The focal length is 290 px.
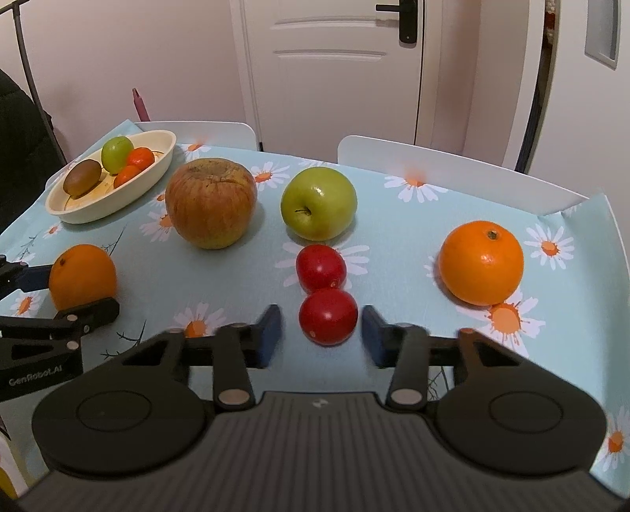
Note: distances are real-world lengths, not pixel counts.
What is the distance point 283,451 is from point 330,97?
126.2 centimetres

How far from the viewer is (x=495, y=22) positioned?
1.168 feet

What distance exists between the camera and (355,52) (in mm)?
951

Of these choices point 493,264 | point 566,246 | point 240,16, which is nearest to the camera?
point 493,264

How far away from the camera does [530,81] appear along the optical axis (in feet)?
0.694

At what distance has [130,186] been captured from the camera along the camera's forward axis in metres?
0.251

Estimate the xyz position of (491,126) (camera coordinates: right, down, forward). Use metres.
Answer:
(0.286, -0.191, 0.398)

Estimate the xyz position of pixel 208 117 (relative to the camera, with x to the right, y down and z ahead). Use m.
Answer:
(-0.484, -0.540, 1.137)

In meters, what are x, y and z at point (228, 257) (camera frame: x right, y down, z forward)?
(-0.068, 0.012, 0.216)

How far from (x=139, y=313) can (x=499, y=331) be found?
0.244 meters

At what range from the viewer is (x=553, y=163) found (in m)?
0.252

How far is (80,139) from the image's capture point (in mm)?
633

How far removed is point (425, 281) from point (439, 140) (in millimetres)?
1045

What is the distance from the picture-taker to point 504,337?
152 millimetres

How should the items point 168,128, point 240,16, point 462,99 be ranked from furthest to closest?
point 240,16 → point 462,99 → point 168,128

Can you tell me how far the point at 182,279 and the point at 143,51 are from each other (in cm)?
99.2

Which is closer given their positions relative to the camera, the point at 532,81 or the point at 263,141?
the point at 532,81

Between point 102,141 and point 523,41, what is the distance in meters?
0.586

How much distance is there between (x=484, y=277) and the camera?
0.500ft

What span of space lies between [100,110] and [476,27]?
4.151 ft

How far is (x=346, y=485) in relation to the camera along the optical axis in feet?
0.111

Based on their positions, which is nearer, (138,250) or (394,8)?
(138,250)
